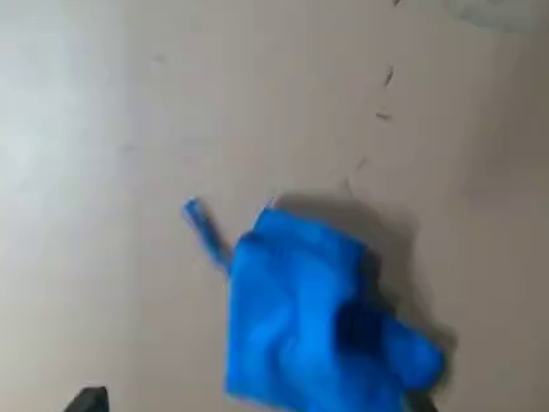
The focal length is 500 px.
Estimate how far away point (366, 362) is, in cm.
29.3
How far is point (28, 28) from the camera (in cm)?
29.4
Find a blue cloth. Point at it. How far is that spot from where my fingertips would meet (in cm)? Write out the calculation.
Where the fingertips would meet: at (258, 393), depth ≈ 15.6 cm
Blue cloth: at (316, 352), depth ≈ 28.3 cm
Forward = object depth - fingertip depth = 28.3 - 15.6 = 12.7 cm
Right of the fingertips ≈ 2.6 cm
Down from the fingertips ≈ 2.1 cm
Straight-line distance = √(forward² + right² + down²) = √(12.7² + 2.6² + 2.1²) = 13.1 cm
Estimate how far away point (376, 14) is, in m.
0.268
